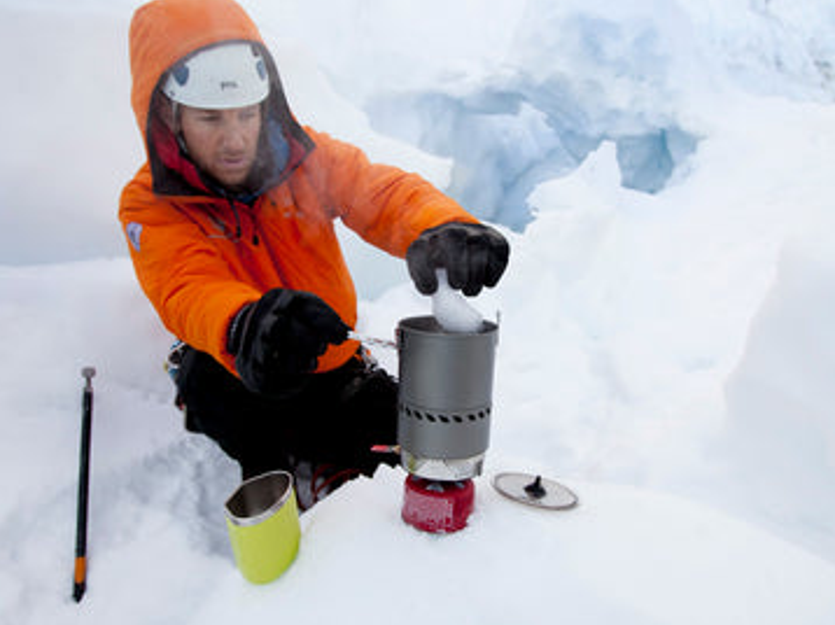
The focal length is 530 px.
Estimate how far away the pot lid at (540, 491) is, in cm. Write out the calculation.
Opposite edges: (492, 480), (578, 502)
True size ~ 15.1 cm
Size in the image = sqrt((578 - 492)**2 + (502 - 480)**2) = 89 px
Distance = focal length * true size / size in the image = 530 * 15.1 / 89 = 89.9 cm
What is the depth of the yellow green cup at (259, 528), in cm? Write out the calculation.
Opposite edges: (264, 473), (264, 585)
True size ~ 15.5 cm
Size in the image = 585 - 473 = 112 px
Distance = focal length * true size / size in the image = 530 * 15.5 / 112 = 73.3 cm
